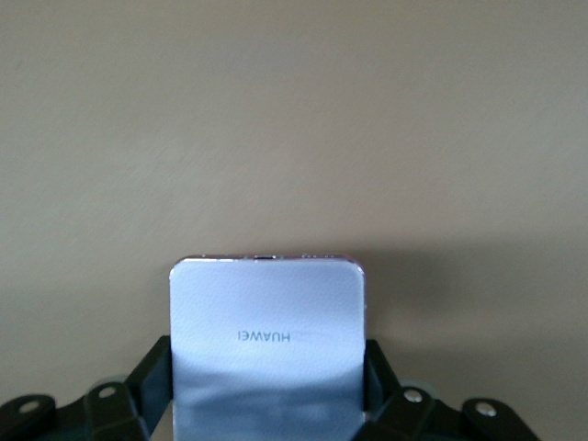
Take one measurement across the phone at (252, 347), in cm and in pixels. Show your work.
Physical size ≈ 7.3 cm
Edge pixels: (172, 347), (364, 347)
Size in pixels = 364 - 172 = 192 px
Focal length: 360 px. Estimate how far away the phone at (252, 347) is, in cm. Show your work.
Distance = focal length · physical size / size in pixels = 360 · 7.3 / 192 = 13.7 cm
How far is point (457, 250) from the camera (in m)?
0.163
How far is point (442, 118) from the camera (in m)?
0.164
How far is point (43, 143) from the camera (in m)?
0.168
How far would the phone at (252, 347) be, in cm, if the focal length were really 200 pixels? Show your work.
Distance = focal length · physical size / size in pixels = 200 · 7.3 / 192 = 7.6 cm
